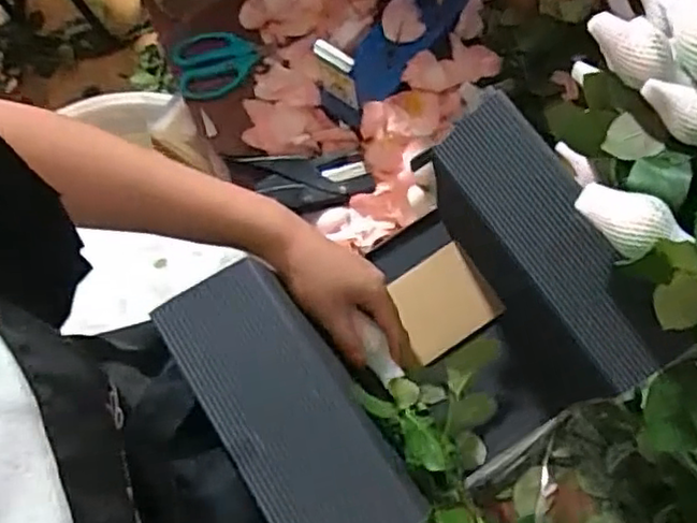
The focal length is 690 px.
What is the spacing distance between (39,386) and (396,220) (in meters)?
0.429

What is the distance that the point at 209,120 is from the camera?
2.395ft

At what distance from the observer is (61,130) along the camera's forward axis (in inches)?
18.32

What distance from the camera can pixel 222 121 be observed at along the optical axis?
725mm

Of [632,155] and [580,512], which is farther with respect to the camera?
[580,512]

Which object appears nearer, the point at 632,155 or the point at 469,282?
the point at 632,155

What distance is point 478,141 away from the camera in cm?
47.6

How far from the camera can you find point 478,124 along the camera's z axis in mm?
472

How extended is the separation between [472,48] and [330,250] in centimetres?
29.3

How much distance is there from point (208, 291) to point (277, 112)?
0.282 meters

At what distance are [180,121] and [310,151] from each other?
37.9 cm

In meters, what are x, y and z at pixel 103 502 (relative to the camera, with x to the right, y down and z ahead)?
(-0.088, 0.087, 0.261)

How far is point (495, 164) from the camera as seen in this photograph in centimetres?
47.6

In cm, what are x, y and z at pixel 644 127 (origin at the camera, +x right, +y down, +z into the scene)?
(20.2, -9.2, 44.7)

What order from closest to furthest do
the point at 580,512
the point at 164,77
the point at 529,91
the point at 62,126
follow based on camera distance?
the point at 62,126, the point at 580,512, the point at 529,91, the point at 164,77

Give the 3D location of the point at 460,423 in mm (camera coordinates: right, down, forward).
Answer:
(96, 139, 585)

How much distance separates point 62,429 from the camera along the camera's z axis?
10.08 inches

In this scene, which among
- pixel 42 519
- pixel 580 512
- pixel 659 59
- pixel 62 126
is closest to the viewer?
pixel 42 519

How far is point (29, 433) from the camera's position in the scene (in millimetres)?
245

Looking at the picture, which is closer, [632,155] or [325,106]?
[632,155]

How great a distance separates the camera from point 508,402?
600mm

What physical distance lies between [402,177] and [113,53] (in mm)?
1289

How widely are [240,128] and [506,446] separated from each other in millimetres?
409
